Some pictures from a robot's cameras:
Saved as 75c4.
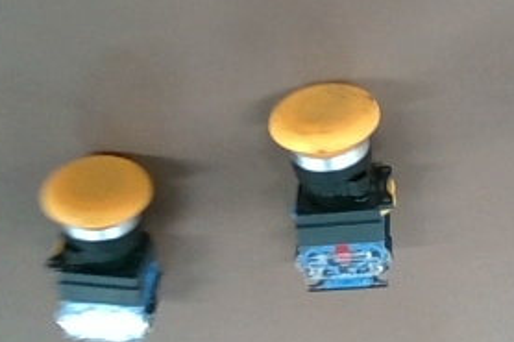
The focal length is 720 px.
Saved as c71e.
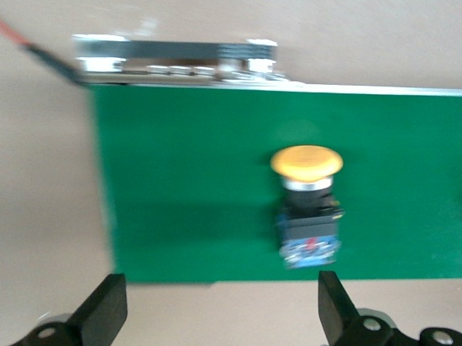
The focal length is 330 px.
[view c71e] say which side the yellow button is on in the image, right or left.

right

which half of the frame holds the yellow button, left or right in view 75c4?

left

